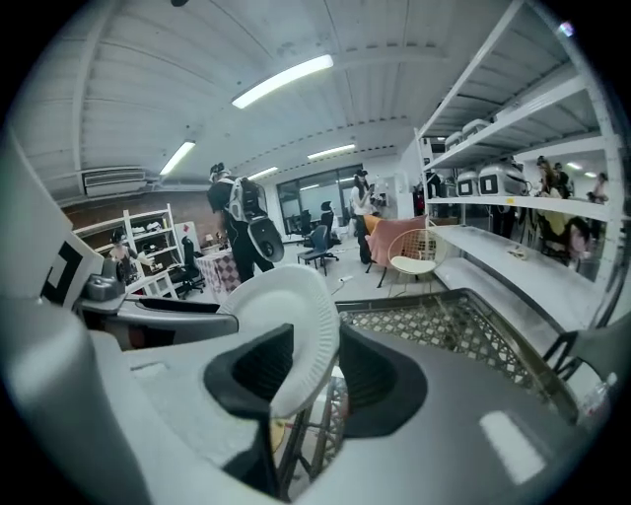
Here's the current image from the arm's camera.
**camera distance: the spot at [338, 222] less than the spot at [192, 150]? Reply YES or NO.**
NO.

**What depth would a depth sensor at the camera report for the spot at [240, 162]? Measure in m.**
3.5 m.

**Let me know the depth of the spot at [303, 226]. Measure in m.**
5.4 m.

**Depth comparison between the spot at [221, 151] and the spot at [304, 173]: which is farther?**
The spot at [304, 173].

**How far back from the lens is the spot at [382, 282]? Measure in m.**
1.8 m.

